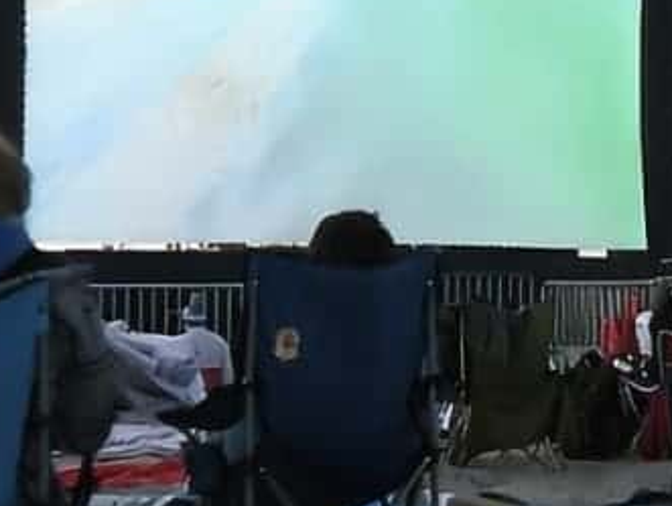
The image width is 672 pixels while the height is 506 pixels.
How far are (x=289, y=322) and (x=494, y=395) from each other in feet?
9.23

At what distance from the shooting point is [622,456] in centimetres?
542

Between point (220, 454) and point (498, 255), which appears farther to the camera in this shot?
point (498, 255)

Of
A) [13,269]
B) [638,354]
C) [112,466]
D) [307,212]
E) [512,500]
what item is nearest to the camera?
[13,269]

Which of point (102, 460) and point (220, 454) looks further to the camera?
point (102, 460)

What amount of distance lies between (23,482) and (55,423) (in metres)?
0.21

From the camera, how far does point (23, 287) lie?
6.44 feet

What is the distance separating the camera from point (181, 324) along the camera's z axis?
8.27 m

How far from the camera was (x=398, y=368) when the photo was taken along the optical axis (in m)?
2.44

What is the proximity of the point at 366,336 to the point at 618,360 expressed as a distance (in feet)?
11.9

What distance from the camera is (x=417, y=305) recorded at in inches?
97.0

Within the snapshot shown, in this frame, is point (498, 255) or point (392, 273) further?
point (498, 255)

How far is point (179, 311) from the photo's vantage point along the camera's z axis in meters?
8.52

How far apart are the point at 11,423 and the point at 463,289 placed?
725cm

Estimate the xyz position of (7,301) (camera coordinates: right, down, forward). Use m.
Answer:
(-0.48, 0.07, 1.95)

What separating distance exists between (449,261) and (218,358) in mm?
3878

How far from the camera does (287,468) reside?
2384mm

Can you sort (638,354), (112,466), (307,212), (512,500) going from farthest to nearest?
(307,212)
(638,354)
(112,466)
(512,500)

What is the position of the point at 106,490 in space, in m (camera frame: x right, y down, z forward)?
(-0.71, 0.73, 4.15)

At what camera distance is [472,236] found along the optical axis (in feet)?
29.8

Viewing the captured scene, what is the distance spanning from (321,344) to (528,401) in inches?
113

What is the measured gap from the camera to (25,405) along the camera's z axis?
2.00 meters

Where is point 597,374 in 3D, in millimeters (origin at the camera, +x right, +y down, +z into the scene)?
(1076, 500, 5466)
